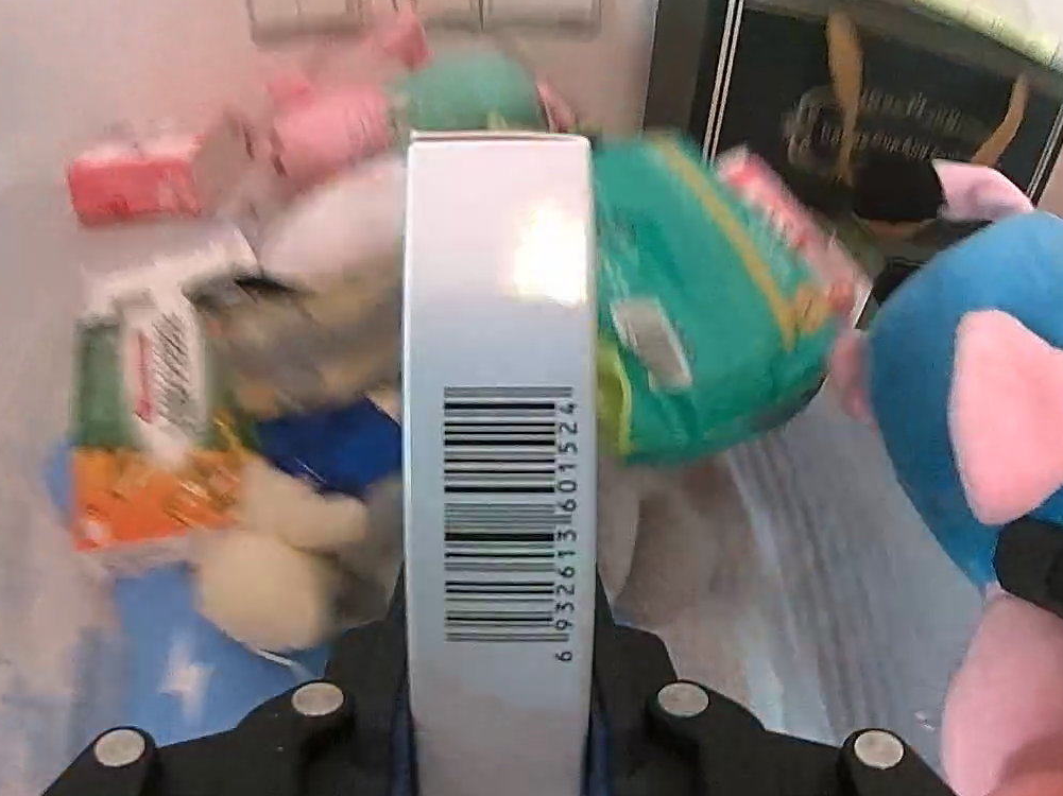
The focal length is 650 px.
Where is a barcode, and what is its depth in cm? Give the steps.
Position in the image: (509, 442)
Opposite edges: (513, 387), (513, 641)
Size in pixels = 641 - 387 = 254 px
True size ~ 3.1 cm
Depth = focal length * true size / size in pixels = 650 * 3.1 / 254 = 7.9 cm
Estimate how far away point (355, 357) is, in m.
0.224
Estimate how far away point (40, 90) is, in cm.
40.1
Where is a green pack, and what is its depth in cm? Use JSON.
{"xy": [716, 322], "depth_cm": 21.0}
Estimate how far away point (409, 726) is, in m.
0.078
